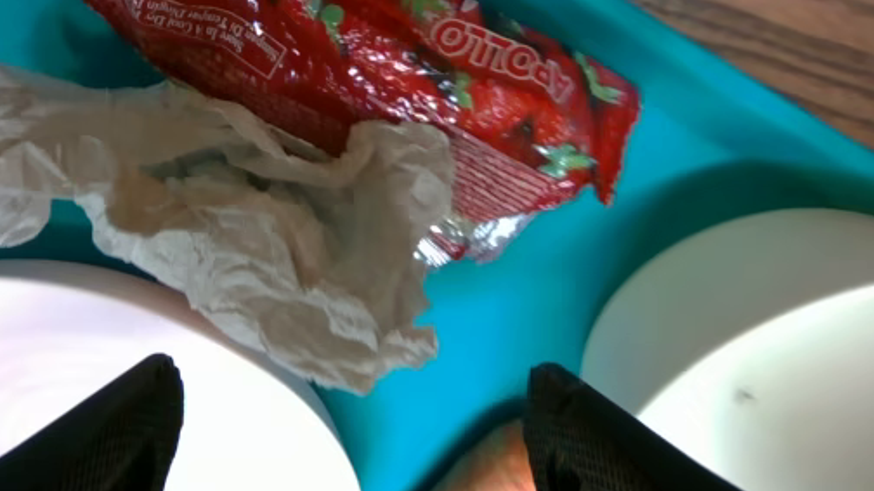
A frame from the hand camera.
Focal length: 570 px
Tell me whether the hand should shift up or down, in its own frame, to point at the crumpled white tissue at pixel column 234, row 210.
It's up in the gripper's frame.
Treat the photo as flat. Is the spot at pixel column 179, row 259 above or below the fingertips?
In the photo, the spot at pixel column 179, row 259 is above the fingertips.
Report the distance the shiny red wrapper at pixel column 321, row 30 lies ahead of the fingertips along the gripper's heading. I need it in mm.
Approx. 31 mm.
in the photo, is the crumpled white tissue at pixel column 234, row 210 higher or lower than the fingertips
The crumpled white tissue at pixel column 234, row 210 is higher in the photo.
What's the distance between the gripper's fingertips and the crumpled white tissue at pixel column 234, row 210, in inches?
1.5 in, roughly.
